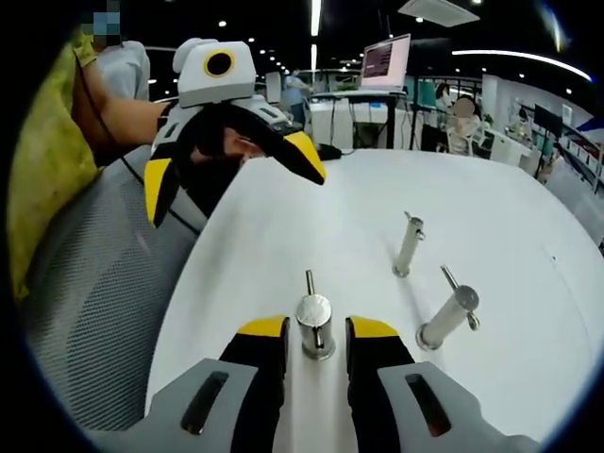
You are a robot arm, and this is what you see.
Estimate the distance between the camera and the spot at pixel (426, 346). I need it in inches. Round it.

5 inches

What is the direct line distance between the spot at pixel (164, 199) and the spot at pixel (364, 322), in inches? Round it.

6 inches

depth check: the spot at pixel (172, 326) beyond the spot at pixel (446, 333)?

yes

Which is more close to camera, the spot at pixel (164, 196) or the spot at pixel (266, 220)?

the spot at pixel (164, 196)

